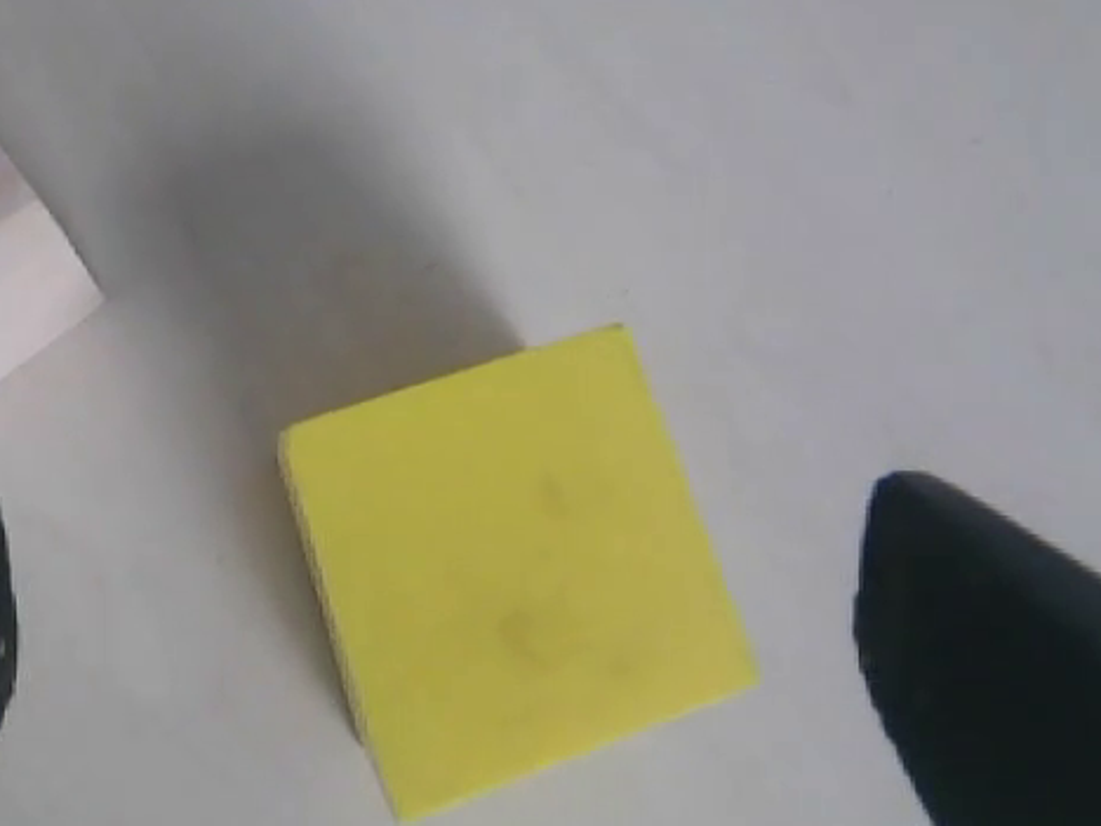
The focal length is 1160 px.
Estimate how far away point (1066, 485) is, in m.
0.260
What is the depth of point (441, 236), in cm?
25.6
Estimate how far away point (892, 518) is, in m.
0.112
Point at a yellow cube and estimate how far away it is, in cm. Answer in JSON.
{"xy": [528, 605], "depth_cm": 17.9}
